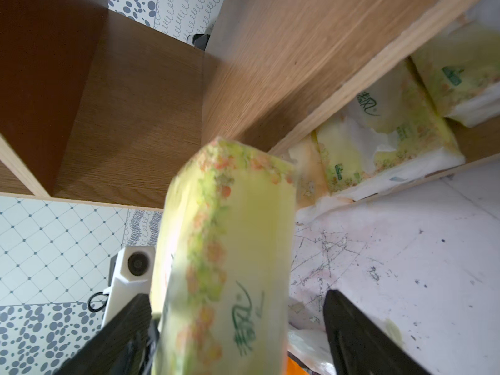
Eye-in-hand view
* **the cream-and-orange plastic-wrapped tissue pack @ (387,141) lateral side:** right
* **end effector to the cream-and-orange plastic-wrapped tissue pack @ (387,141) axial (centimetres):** 9.7
